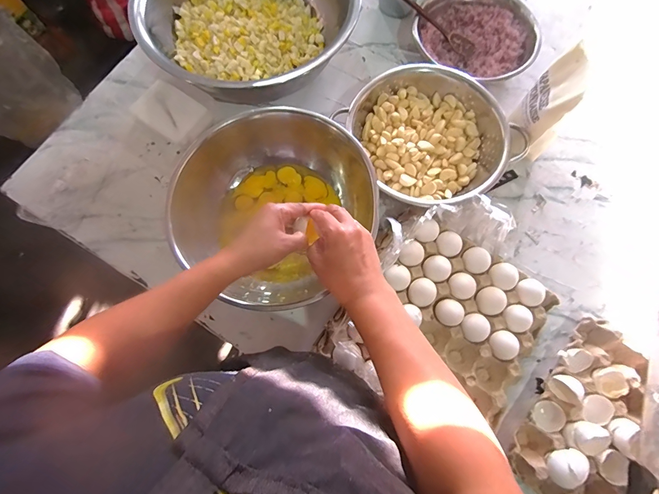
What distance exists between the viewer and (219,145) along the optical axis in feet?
1.826

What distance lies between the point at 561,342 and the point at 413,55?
2.022ft

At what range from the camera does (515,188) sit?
657 millimetres

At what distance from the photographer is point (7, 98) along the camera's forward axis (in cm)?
115.9

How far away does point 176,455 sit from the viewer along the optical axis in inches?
8.50

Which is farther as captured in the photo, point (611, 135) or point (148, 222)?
point (611, 135)

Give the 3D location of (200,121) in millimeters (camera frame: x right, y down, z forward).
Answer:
(-252, -247, 670)

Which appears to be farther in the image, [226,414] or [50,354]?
[50,354]

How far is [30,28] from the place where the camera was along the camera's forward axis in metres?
1.371

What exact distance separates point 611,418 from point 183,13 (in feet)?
3.368

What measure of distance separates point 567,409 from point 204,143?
26.53 inches

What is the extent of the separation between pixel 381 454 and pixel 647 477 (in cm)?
42.3

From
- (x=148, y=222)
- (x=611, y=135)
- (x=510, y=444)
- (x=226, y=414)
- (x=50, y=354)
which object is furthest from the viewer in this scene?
(x=611, y=135)

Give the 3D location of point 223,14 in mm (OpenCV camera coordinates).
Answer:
(-221, -486, 708)

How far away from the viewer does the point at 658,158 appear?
28.11 inches

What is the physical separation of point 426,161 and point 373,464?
493mm

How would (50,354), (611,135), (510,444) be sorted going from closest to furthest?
(50,354) → (510,444) → (611,135)

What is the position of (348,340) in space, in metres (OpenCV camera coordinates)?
(0.028, 0.134, 0.522)

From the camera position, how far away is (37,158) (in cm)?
67.7

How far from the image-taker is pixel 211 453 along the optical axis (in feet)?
0.725

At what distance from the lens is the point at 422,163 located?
24.25 inches

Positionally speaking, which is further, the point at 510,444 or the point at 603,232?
the point at 603,232

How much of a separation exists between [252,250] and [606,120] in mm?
800
